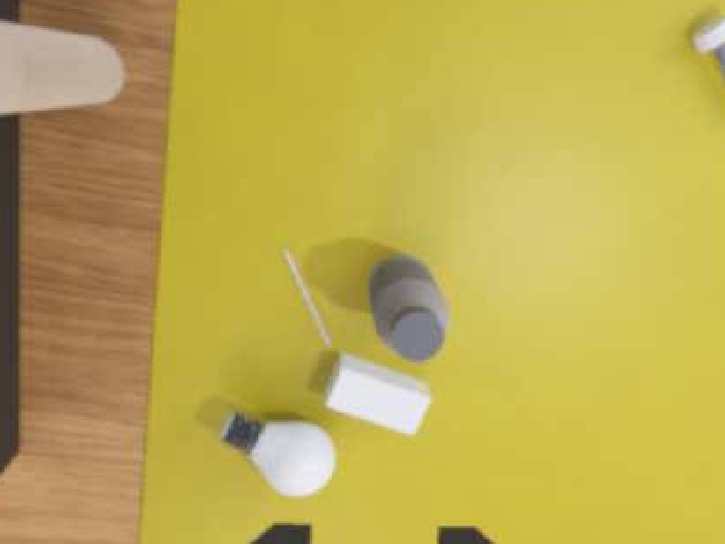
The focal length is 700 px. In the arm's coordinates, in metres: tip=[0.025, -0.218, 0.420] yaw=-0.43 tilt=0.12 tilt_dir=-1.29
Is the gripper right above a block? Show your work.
Block: pixel (376, 394)
Going straight down, the gripper lands at: (342, 209)
Gap right in the picture ≈ 0.024 m
Gap up in the picture ≈ -0.123 m
Picture right, in the arm's axes = (cos(yaw), sin(yaw)) = (cos(-0.43), sin(-0.43)) = (0.909, -0.417)
Picture up, in the arm's axes = (-sin(yaw), cos(yaw)) = (0.417, 0.909)
Move = gap right × picture right + gap up × picture up = 0.024 × (0.909, -0.417) + (-0.123) × (0.417, 0.909) = (-0.029, -0.122) m
New position = tip + move = (0.025, -0.218) + (-0.029, -0.122) = (-0.004, -0.340) m
Distance to move = √((-0.029)² + (-0.122)²) = 0.125 m
Lined up (within 0.02 m)? 0.125 ≥ 0.02, so no
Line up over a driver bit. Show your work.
Driver bit: pixel (307, 297)
Going straight down, the gripper lands at: (342, 209)
Gap right in the picture ≈ -0.024 m
Gap up in the picture ≈ -0.060 m
Picture right, in the arm's axes = (cos(yaw), sin(yaw)) = (cos(-0.43), sin(-0.43)) = (0.909, -0.417)
Picture up, in the arm's axes = (-sin(yaw), cos(yaw)) = (0.417, 0.909)
Move = gap right × picture right + gap up × picture up = -0.024 × (0.909, -0.417) + (-0.060) × (0.417, 0.909) = (-0.047, -0.045) m
New position = tip + move = (0.025, -0.218) + (-0.047, -0.045) = (-0.022, -0.263) m
Distance to move = √((-0.047)² + (-0.045)²) = 0.065 m
Lined up before moving (within 0.02 m)? 0.065 ≥ 0.02, so no
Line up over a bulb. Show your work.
Bulb: pixel (283, 451)
Going straight down, the gripper lands at: (342, 209)
Gap right in the picture ≈ -0.041 m
Gap up in the picture ≈ -0.157 m
Picture right, in the arm's axes = (cos(yaw), sin(yaw)) = (cos(-0.43), sin(-0.43)) = (0.909, -0.417)
Picture up, in the arm's axes = (-sin(yaw), cos(yaw)) = (0.417, 0.909)
Move = gap right × picture right + gap up × picture up = -0.041 × (0.909, -0.417) + (-0.157) × (0.417, 0.909) = (-0.103, -0.126) m
New position = tip + move = (0.025, -0.218) + (-0.103, -0.126) = (-0.078, -0.344) m
Distance to move = √((-0.103)² + (-0.126)²) = 0.163 m
Lined up before moving (within 0.02 m)? 0.163 ≥ 0.02, so no
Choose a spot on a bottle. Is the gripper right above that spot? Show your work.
Bottle: pixel (408, 308)
Going straight down, the gripper lands at: (342, 209)
Gap right in the picture ≈ 0.037 m
Gap up in the picture ≈ -0.039 m
Picture right, in the arm's axes = (cos(yaw), sin(yaw)) = (cos(-0.43), sin(-0.43)) = (0.909, -0.417)
Picture up, in the arm's axes = (-sin(yaw), cos(yaw)) = (0.417, 0.909)
Move = gap right × picture right + gap up × picture up = 0.037 × (0.909, -0.417) + (-0.039) × (0.417, 0.909) = (0.017, -0.051) m
New position = tip + move = (0.025, -0.218) + (0.017, -0.051) = (0.042, -0.269) m
Distance to move = √(0.017² + (-0.051)²) = 0.054 m
Lined up (within 0.02 m)? 0.054 ≥ 0.02, so no
